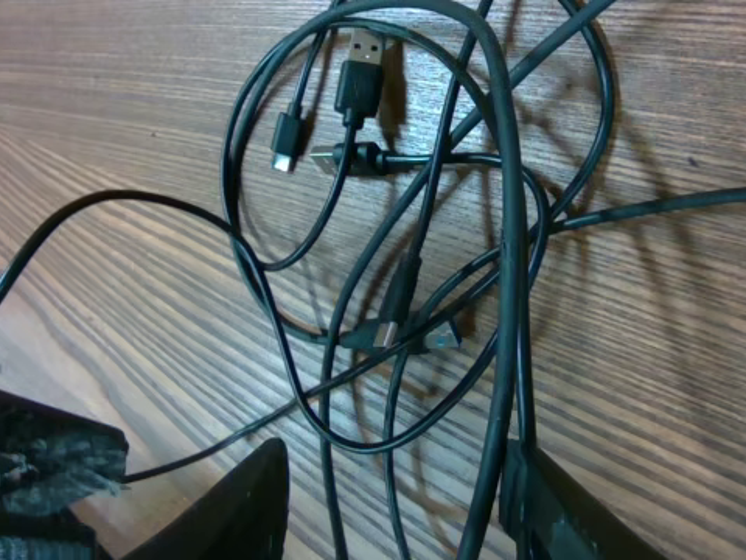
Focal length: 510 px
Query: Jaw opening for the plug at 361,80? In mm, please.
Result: ~14mm
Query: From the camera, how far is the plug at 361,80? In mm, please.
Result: ~170mm
